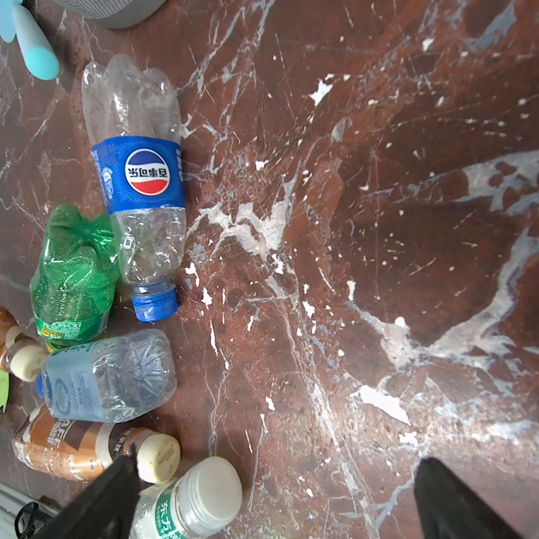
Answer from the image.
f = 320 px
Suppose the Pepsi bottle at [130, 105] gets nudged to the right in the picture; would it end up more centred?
Yes
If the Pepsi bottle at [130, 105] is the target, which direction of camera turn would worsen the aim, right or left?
Right
